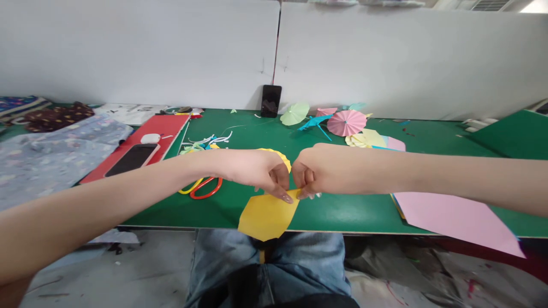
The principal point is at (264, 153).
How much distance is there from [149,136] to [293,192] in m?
0.501

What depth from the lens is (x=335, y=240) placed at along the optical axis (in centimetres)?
37.8

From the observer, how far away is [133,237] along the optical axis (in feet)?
2.268

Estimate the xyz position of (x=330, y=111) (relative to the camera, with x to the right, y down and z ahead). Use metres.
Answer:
(0.256, -0.216, 0.529)

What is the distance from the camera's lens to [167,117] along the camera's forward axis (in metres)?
0.567

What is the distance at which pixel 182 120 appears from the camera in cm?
54.8

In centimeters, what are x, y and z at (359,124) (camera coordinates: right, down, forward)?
(34.3, -13.6, 49.1)

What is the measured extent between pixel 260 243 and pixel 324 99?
0.770 meters

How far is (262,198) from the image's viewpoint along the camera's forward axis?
17.5 centimetres

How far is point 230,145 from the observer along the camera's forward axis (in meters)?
0.466

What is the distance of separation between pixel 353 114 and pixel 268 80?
0.358 m

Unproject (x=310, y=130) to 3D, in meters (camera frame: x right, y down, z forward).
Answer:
(0.189, -0.123, 0.562)

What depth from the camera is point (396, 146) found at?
48.9 centimetres

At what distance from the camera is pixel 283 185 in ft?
0.578

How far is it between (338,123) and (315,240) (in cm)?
51.0

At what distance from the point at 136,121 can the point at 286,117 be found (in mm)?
613

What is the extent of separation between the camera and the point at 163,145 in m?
0.426

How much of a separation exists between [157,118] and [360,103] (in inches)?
32.03
